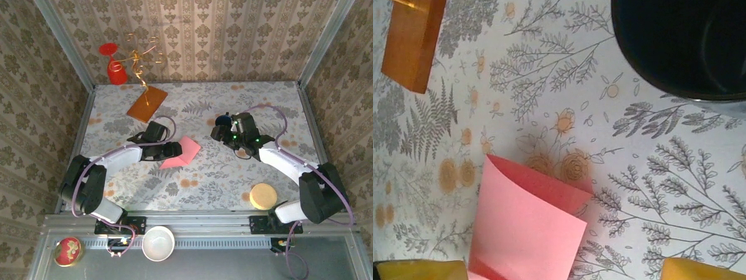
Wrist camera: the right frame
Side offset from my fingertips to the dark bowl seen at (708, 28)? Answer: Should be 8.0 cm to the right.
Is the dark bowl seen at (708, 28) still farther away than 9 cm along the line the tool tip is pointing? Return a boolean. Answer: True
